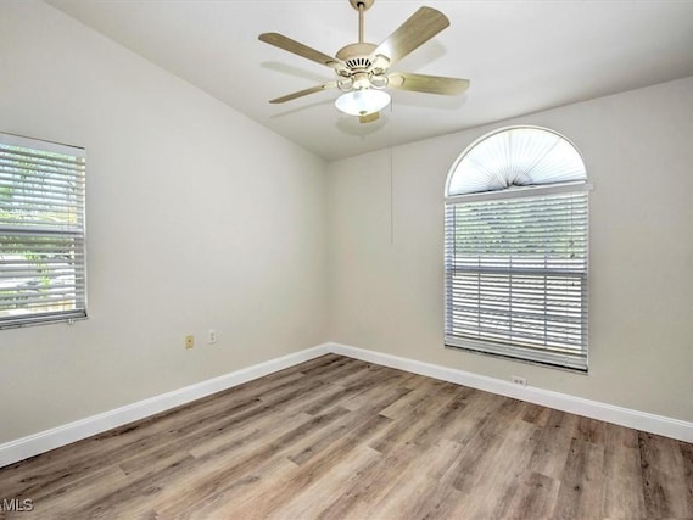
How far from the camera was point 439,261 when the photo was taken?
12.0ft

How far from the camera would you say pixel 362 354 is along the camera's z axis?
14.1 ft

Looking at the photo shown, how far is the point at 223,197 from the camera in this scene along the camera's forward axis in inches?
134

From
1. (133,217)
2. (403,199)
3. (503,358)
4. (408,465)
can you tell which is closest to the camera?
(408,465)

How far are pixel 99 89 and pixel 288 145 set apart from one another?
6.10 ft

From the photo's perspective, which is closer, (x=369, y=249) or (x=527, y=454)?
(x=527, y=454)

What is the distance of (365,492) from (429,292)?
216 centimetres

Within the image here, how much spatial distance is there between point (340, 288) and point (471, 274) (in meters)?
1.68

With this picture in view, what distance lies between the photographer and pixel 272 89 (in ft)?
9.96

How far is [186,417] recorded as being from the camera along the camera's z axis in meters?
2.84

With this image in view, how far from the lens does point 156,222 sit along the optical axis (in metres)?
2.91

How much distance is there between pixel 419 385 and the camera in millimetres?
3490

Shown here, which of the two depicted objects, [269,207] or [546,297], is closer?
[546,297]

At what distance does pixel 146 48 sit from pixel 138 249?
156 cm

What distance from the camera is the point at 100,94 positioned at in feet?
8.47

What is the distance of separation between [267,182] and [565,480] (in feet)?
11.4

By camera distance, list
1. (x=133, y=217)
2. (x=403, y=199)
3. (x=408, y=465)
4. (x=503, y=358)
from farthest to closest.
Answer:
(x=403, y=199) → (x=503, y=358) → (x=133, y=217) → (x=408, y=465)

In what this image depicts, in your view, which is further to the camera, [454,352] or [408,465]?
[454,352]

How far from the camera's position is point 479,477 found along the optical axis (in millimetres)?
2114

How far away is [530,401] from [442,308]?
3.60ft

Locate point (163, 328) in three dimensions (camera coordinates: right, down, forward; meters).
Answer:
(-1.56, 0.58, 2.96)

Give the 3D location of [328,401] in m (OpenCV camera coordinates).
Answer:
(-0.17, 1.26, 3.14)

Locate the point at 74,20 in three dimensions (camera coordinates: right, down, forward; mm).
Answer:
(-1926, -1700, 2454)
